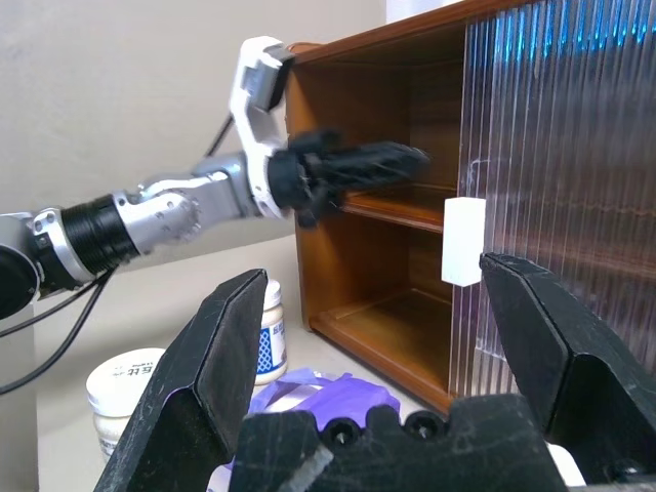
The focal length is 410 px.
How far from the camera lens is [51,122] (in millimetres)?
750

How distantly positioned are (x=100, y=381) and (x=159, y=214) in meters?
0.124

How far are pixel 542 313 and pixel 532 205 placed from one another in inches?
7.61

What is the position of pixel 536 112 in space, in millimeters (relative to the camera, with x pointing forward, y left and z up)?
(234, -124, 79)

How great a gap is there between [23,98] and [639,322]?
938 mm

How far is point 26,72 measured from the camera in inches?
28.06

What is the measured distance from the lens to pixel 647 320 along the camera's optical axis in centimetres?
20.8

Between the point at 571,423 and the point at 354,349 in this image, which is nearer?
the point at 571,423

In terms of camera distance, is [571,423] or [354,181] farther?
[354,181]

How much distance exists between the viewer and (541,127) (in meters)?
0.233

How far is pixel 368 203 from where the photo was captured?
34.1 cm

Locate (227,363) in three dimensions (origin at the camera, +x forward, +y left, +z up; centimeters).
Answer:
(7.7, 1.9, -2.3)

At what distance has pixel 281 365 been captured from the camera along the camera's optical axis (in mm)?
382

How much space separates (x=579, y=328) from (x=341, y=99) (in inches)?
15.89

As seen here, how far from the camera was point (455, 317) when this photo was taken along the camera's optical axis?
298 mm

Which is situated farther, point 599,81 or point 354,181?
point 354,181

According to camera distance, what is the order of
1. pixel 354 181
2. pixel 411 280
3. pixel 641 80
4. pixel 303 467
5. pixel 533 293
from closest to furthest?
pixel 303 467 < pixel 533 293 < pixel 641 80 < pixel 354 181 < pixel 411 280

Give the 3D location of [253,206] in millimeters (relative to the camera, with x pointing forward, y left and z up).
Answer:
(331, 59, 32)

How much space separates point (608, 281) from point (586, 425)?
18.9 centimetres

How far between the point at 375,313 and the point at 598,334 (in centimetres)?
42.3

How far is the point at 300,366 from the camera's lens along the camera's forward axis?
40.8 cm

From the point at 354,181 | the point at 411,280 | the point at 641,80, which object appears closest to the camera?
the point at 641,80

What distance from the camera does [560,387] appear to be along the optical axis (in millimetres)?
68
